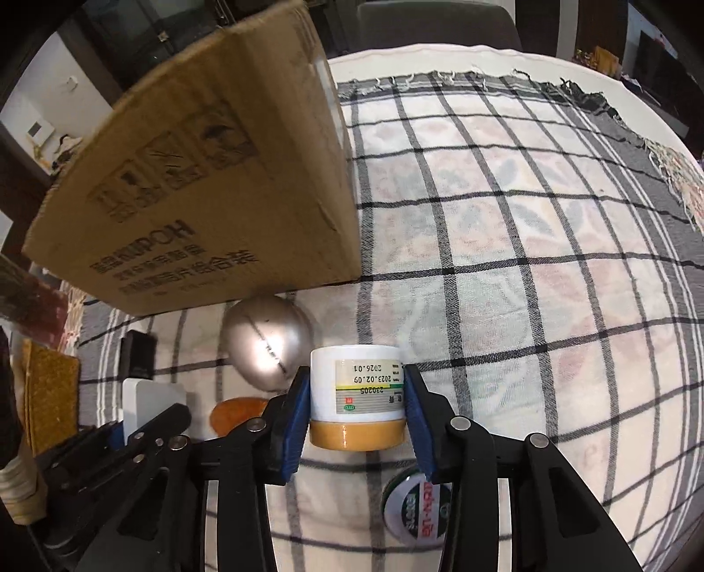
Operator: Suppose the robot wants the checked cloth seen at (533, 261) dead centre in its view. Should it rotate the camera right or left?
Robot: right
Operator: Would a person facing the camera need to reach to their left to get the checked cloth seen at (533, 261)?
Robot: yes
